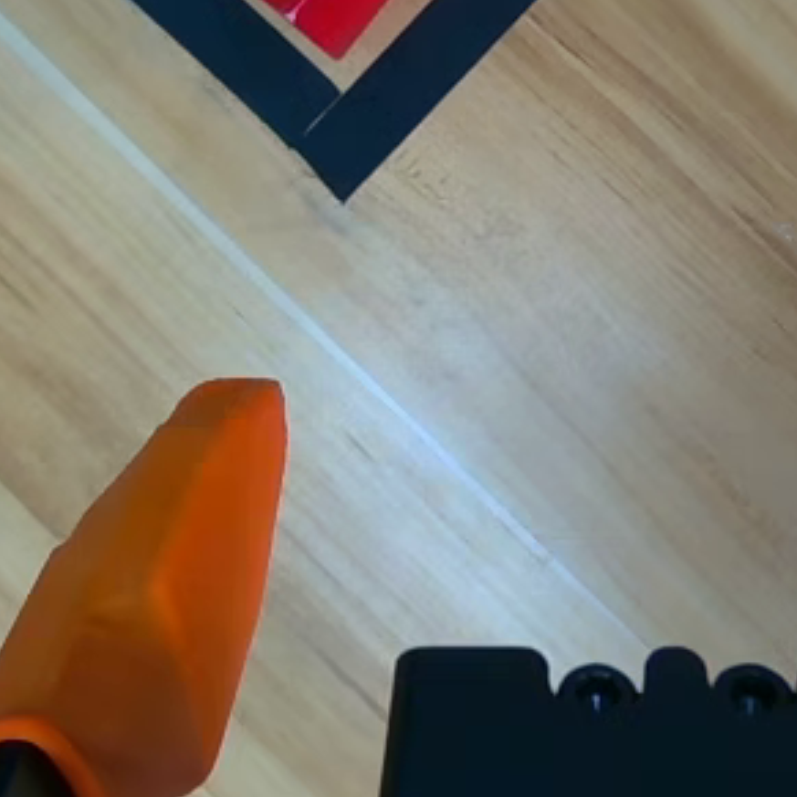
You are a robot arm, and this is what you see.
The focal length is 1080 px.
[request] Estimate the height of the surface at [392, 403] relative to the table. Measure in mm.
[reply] 0 mm
